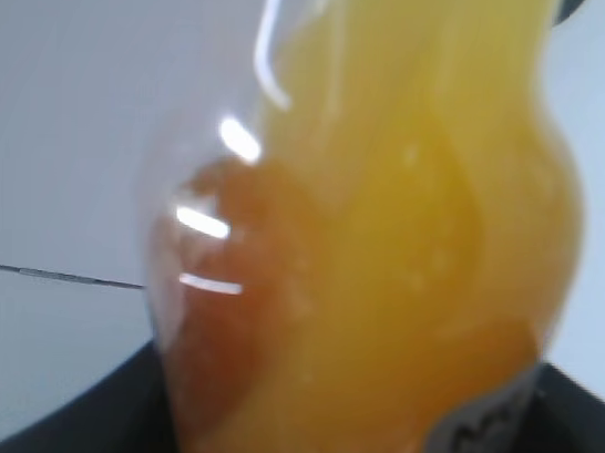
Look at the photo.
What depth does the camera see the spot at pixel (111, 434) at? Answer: Approx. 7.2 cm
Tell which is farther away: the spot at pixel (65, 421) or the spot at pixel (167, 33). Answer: The spot at pixel (167, 33)
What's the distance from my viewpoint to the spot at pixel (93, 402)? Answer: Approx. 8.1 cm
